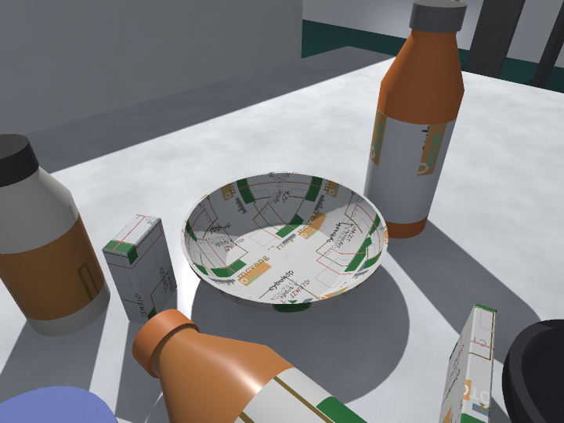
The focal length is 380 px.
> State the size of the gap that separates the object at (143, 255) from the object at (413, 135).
15.3 cm
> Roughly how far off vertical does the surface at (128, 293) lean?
0°
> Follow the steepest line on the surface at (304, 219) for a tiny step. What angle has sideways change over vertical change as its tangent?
51°
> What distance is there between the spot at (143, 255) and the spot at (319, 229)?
13.5 cm
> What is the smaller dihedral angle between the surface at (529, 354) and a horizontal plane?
74°
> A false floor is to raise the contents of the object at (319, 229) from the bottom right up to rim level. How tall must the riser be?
3.1 cm
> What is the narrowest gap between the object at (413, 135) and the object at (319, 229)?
1.3 cm
